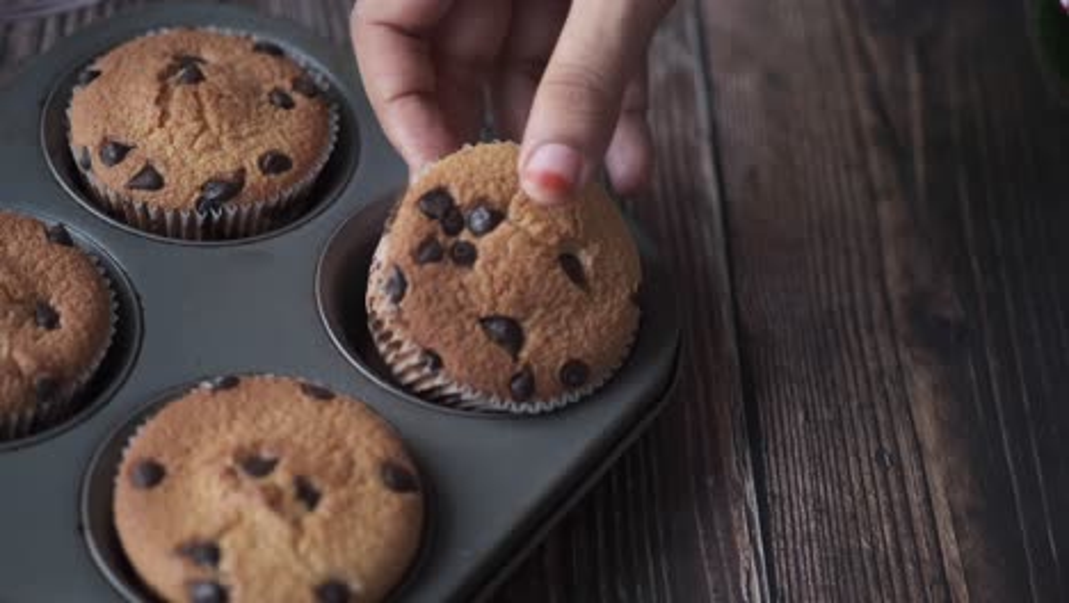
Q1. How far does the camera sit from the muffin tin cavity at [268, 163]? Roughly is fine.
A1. Approx. 0.46 metres

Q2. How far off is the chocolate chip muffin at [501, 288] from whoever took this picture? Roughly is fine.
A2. Approx. 0.43 metres

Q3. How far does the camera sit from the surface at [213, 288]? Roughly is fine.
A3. Approx. 0.44 metres

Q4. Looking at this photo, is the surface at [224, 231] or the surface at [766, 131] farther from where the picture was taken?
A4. The surface at [766, 131]

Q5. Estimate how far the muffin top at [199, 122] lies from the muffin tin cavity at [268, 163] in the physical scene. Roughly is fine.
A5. Approx. 0.02 metres

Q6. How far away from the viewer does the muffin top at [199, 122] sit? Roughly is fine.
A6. Approx. 0.46 metres

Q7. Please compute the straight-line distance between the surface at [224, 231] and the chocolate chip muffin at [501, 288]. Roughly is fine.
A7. Approx. 0.07 metres

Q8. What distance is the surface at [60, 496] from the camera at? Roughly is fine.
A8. Approx. 0.41 metres

